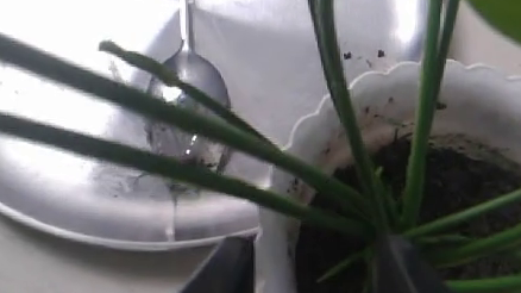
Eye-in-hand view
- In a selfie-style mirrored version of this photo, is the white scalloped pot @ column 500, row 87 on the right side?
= no
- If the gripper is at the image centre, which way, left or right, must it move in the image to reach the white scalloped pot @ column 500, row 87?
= right
